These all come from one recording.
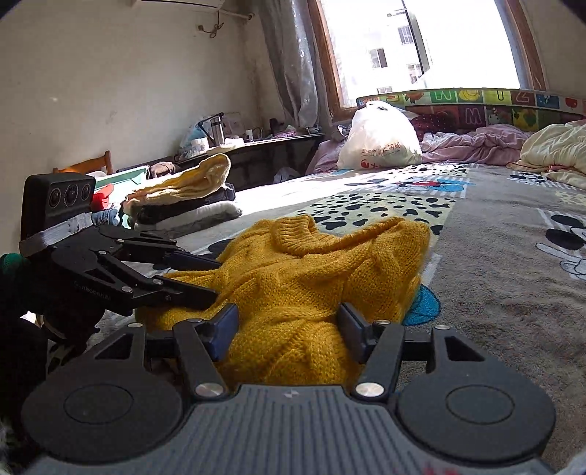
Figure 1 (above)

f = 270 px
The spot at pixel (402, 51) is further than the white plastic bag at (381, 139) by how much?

Roughly 1.0 feet

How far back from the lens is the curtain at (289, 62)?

Roughly 5.6 feet

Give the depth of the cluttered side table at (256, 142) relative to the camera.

Roughly 5.0 feet

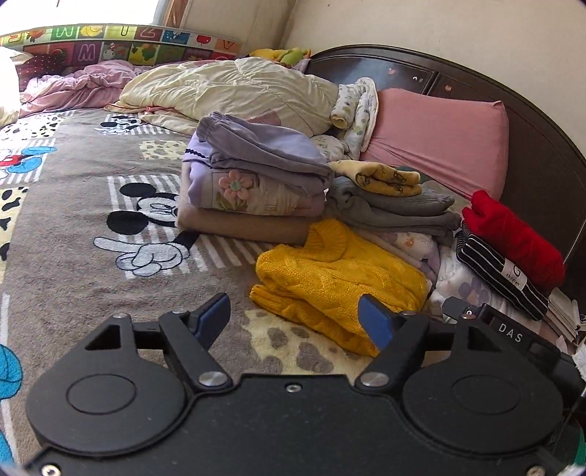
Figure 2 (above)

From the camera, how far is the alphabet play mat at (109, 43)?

Roughly 3.0 feet

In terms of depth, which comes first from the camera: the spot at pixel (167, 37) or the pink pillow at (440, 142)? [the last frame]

The pink pillow at (440, 142)

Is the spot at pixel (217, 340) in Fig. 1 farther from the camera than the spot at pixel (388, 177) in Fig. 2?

No

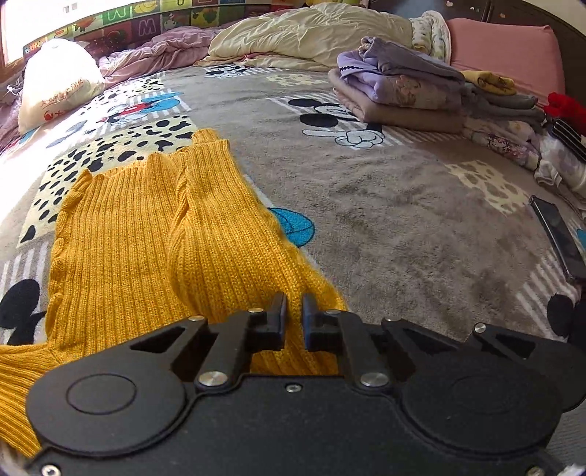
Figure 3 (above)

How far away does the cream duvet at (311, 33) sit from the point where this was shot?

Roughly 2.4 feet

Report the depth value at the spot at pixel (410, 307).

Roughly 0.6 feet

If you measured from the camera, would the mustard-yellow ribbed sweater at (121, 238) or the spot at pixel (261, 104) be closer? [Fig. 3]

The mustard-yellow ribbed sweater at (121, 238)

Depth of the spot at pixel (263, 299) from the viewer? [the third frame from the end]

Roughly 0.5 feet

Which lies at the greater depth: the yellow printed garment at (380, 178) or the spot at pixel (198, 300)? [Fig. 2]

The yellow printed garment at (380, 178)

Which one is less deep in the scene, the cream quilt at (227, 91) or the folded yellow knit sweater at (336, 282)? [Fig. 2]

The folded yellow knit sweater

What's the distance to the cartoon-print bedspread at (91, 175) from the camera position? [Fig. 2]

Roughly 1.4 feet

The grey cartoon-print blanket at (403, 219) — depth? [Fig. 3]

Roughly 0.9 feet

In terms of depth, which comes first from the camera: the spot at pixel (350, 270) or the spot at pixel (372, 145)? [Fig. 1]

The spot at pixel (350, 270)

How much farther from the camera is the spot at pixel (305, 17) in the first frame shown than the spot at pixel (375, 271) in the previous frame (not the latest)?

4.0 feet

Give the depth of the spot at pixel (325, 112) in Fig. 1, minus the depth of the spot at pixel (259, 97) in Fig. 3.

4.3 feet

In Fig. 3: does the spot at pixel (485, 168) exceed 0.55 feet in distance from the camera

Yes

